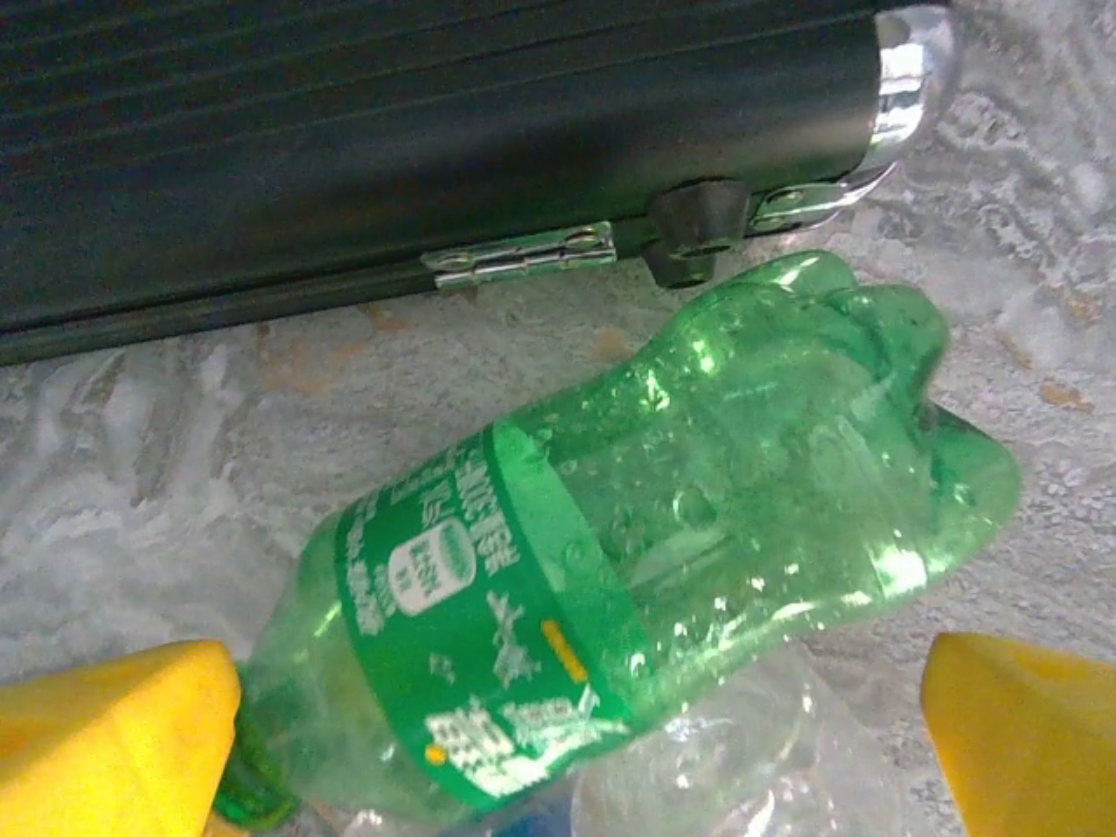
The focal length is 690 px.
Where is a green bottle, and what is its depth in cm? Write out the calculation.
Position in the image: (663, 541)
Opposite edges: (503, 421), (661, 722)
Size in the image = sqrt((661 - 503)^2 + (722 - 421)^2) = 340 px
Actual size: about 5.3 cm
Depth = focal length * actual size / size in the image = 690 * 5.3 / 340 = 10.8 cm
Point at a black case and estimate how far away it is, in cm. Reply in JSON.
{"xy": [401, 140], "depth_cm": 9.2}
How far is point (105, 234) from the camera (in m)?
0.10
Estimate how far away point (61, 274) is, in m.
0.10
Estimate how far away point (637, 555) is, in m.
0.10
